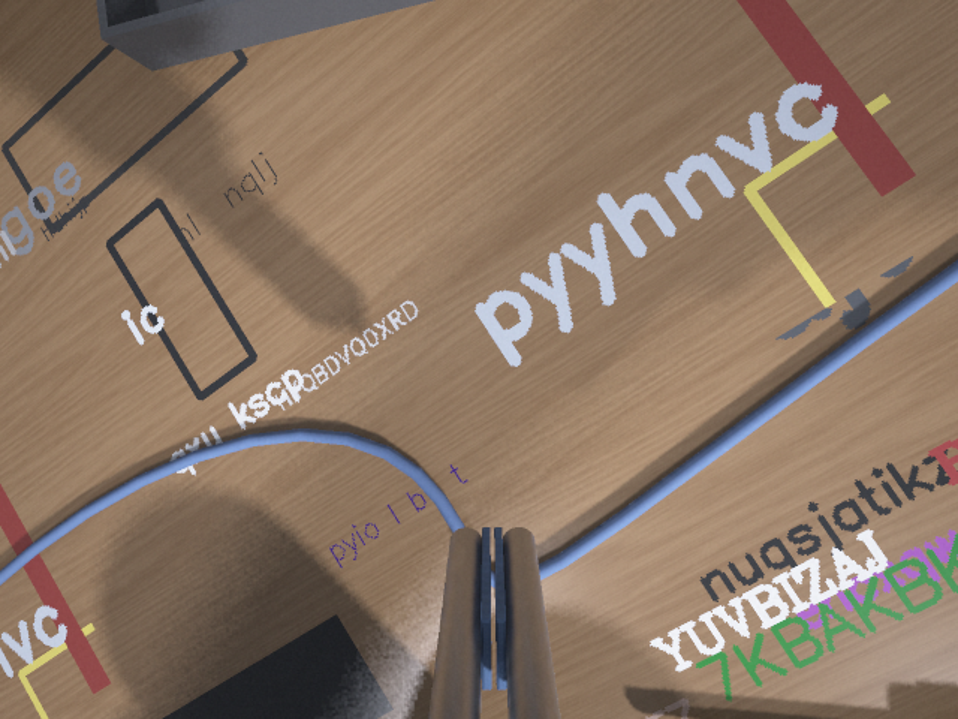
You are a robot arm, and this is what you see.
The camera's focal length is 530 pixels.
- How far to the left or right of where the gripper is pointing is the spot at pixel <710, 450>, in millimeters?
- That's 61 mm right.
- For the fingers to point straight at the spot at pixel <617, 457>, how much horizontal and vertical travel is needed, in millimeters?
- Needs 37 mm right and 1 mm up to point at the spot at pixel <617, 457>.
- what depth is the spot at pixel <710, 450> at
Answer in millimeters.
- Approximately 146 mm.
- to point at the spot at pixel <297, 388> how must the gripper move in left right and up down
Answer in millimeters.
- Roughly 64 mm left and 15 mm up.
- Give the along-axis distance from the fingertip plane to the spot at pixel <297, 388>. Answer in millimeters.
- 68 mm or so.
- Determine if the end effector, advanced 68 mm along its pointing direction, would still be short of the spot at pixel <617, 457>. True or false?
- False
